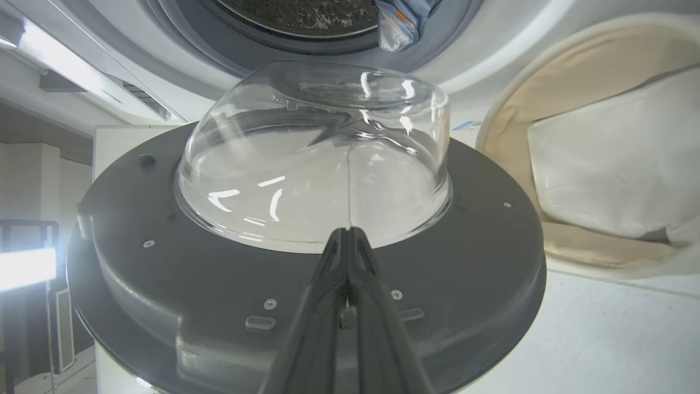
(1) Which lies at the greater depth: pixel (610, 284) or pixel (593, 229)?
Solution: pixel (610, 284)
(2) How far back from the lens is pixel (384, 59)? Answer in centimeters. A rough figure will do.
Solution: 41
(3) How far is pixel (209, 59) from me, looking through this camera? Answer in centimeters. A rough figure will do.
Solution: 34
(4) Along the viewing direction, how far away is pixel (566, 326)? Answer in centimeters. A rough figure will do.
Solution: 49
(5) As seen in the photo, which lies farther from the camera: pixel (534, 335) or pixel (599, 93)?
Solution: pixel (534, 335)
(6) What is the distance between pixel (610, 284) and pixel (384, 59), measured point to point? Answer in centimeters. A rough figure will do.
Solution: 51
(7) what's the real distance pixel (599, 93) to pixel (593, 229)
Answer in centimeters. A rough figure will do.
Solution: 18
